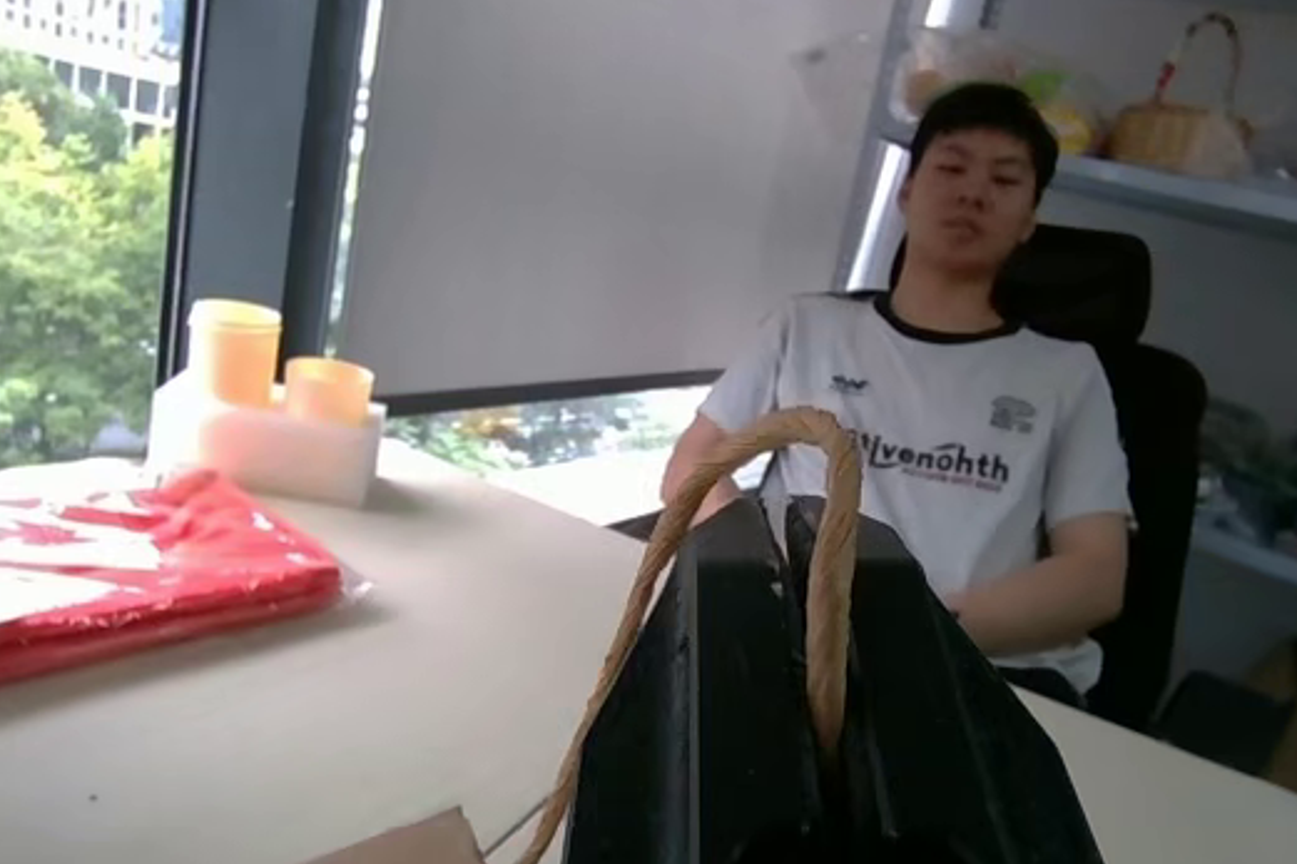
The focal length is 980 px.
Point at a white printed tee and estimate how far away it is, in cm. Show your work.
Pixel: (989, 441)
Endpoints: (794, 302), (1072, 516)
Size in the image = √((1072 - 794)² + (516 - 302)²) = 351 px
Real size ≈ 40.4 cm
Depth = focal length × real size / size in the image = 980 × 40.4 / 351 = 112.8 cm
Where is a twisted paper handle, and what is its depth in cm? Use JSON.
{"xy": [802, 424], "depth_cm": 8.1}
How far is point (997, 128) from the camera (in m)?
1.113
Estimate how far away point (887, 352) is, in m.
1.120
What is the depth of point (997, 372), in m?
1.082
